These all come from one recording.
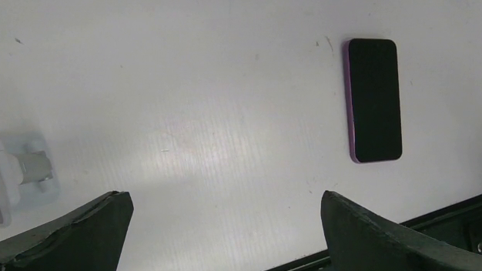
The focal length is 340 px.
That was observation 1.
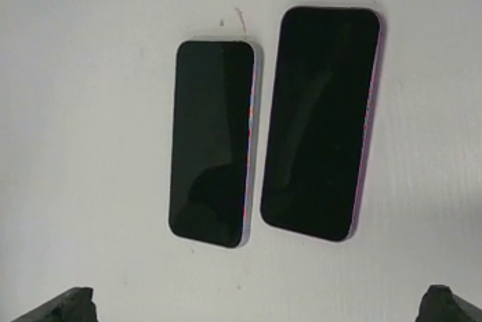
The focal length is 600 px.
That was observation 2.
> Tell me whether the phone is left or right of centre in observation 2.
Right.
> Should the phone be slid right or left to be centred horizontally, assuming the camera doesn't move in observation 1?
Left.
